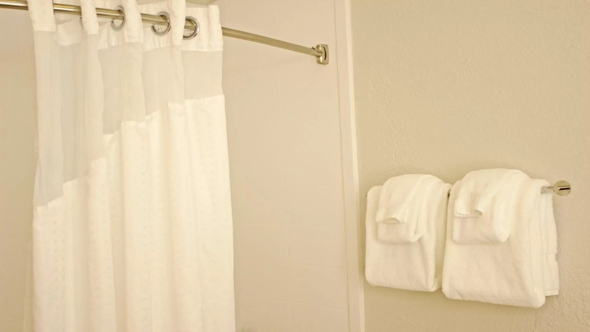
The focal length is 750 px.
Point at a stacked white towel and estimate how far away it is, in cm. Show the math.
Pixel: (500, 240)
Edges: (495, 170), (506, 304)
Span in pixels = sqrt((506 - 495)**2 + (304 - 170)**2) = 134 px
Real span ~ 38.0 cm
Distance from the camera = focal length * real span / span in pixels = 750 * 38.0 / 134 = 212.7 cm
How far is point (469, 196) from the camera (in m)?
2.145
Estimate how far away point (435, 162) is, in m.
2.376
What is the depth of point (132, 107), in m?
1.983
